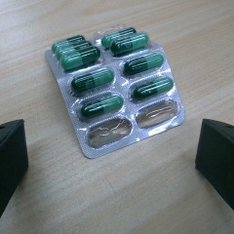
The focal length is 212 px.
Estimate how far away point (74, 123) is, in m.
0.10
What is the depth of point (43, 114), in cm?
11.6
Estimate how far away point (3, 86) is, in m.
0.12
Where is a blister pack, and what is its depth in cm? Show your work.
Location: (114, 88)
Opposite edges: (65, 104), (169, 64)
Apparent size = sqrt((169 - 65)**2 + (104 - 64)**2) = 111 px
Physical size ~ 5.8 cm
Depth = focal length * physical size / apparent size = 212 * 5.8 / 111 = 11.1 cm
